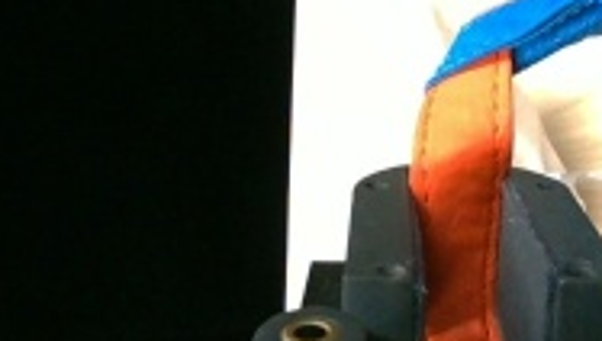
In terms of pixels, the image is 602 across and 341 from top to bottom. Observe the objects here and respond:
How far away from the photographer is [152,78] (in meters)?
1.316

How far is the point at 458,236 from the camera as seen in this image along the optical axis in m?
0.105

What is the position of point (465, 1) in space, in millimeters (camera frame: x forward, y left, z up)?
(525, -127, 129)

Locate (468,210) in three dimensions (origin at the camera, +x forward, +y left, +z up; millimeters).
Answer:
(104, -26, -6)

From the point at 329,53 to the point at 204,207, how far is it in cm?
74.8

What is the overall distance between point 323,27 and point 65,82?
2.222 ft

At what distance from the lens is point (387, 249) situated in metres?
0.083

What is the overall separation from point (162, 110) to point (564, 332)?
1.285 metres

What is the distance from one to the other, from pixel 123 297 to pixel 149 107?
33.8cm

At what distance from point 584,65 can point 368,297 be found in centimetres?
40.7

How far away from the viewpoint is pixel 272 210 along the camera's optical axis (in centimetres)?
144.6

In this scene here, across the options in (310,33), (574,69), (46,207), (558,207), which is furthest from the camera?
(46,207)

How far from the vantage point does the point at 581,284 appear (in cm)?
7.2

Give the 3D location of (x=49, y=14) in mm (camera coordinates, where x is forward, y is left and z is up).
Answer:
(1208, 402, 255)

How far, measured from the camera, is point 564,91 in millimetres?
445

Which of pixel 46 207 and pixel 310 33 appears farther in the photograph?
pixel 46 207

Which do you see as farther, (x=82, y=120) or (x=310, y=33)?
(x=82, y=120)

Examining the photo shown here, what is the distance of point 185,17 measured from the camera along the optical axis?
1364 millimetres

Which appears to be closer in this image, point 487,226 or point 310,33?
point 487,226

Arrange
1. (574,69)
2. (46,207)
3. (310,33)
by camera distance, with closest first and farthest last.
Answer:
(574,69) < (310,33) < (46,207)

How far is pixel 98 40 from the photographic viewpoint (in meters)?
1.256

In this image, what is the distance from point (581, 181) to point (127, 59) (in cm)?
100.3

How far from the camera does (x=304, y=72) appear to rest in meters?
0.693
